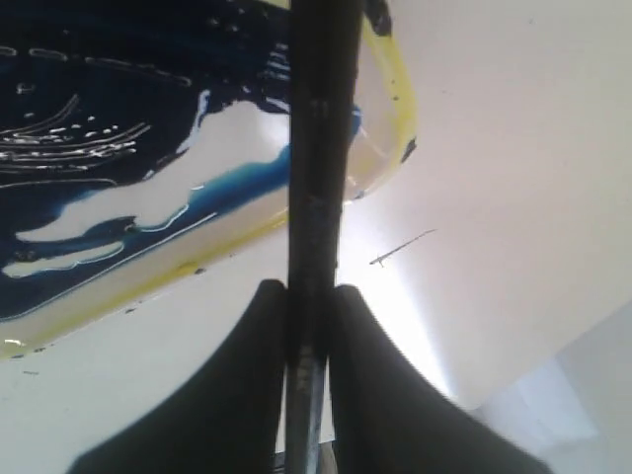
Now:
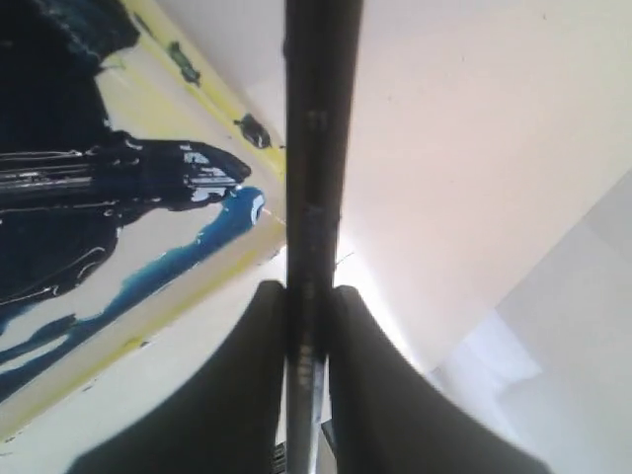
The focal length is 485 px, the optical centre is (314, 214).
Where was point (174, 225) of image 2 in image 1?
[259, 132]
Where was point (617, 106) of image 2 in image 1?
out of view
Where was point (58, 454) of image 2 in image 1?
[86, 382]
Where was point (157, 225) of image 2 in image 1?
[242, 125]
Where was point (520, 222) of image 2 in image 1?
[622, 245]
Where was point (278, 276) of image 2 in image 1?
[351, 235]
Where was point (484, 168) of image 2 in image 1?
[604, 161]
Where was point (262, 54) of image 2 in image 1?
out of view
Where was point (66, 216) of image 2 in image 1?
[151, 84]
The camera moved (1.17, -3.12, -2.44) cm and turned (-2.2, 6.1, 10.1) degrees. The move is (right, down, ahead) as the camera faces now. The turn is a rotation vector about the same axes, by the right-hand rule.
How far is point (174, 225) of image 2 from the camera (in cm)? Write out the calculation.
Match in image 1: (259, 132)
Lens distortion: small
With the camera's turn undone = (259, 132) rotated by (2.2, -6.1, -10.1) degrees = (190, 127)
Parallax in y = 127 - 225 = -98 px
Pixels from centre = 127 - 214 = -87 px
Depth = (focal length · move down - pixels from centre · move ahead) / parallax = (485 · (-3.12) - (-87) · (-2.44)) / (-98) = (-1513.2 - 212.28) / (-98) = -1725.48 / (-98) = 17.6 cm
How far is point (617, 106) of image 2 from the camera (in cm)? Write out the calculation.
Match in image 1: out of view, so can't triangulate
Estimated depth ≈ 30.8 cm
